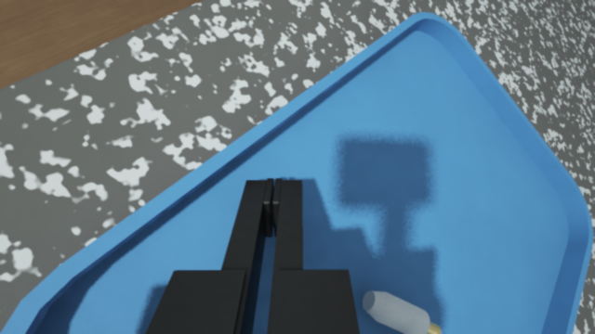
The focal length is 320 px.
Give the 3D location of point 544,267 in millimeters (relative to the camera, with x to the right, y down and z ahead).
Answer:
(151, 62, 193)

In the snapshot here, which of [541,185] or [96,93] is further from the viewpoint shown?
[541,185]

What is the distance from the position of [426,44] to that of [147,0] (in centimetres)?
128.0

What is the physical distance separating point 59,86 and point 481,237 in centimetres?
20.9

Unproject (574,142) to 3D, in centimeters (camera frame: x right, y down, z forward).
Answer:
(23.3, -2.1, 26.5)

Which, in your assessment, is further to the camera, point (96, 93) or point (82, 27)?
point (82, 27)

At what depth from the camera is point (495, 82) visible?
0.690ft

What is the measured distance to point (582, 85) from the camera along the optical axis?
0.308 m

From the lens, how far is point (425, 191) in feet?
0.551

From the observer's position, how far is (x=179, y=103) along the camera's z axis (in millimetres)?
127

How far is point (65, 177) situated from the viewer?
0.338 feet

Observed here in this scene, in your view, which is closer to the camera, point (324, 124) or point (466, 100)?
point (324, 124)

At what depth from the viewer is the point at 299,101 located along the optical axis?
13.5 centimetres

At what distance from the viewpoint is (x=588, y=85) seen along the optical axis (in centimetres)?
31.5

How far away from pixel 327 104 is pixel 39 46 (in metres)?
1.197

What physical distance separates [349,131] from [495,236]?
0.109 meters

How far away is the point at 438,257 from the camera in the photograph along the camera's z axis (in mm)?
158

